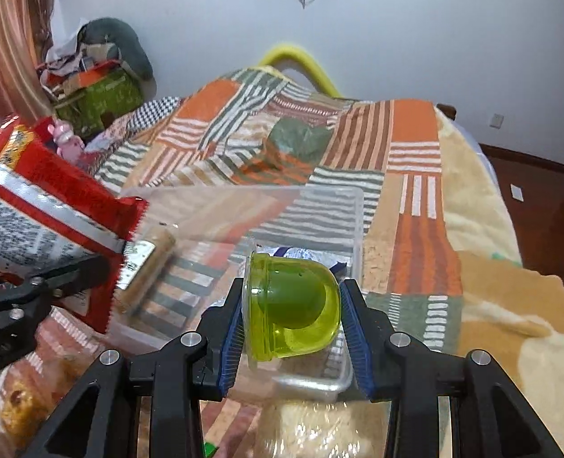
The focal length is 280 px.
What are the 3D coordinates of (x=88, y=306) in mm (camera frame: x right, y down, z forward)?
(-112, 45, 127)

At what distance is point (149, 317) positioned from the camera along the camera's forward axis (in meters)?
0.233

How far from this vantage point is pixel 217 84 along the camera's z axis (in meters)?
0.683

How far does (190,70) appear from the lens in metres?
1.400

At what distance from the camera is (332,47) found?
1183 millimetres

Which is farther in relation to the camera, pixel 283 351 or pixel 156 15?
pixel 156 15

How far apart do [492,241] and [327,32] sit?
1293 mm

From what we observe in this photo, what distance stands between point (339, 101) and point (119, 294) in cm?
71.3

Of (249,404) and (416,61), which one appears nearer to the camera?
(249,404)

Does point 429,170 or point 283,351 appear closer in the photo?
point 283,351

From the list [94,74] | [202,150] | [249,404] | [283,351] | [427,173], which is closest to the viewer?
[283,351]

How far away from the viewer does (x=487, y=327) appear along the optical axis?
0.168 meters

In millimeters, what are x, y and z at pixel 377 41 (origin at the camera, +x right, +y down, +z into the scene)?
(473, -942, 1104)

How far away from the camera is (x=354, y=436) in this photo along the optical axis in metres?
0.118

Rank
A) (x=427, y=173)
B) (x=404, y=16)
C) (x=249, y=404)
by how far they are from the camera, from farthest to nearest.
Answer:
(x=404, y=16)
(x=427, y=173)
(x=249, y=404)

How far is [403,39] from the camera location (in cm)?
105.7

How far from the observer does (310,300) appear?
0.104m

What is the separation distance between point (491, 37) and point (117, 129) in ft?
6.174

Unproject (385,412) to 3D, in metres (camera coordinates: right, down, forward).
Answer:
(0.059, 0.108, 0.128)

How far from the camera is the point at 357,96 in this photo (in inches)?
53.44

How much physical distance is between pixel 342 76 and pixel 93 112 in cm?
138.4

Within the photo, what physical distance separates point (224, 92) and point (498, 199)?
672mm

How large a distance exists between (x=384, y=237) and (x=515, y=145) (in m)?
1.765
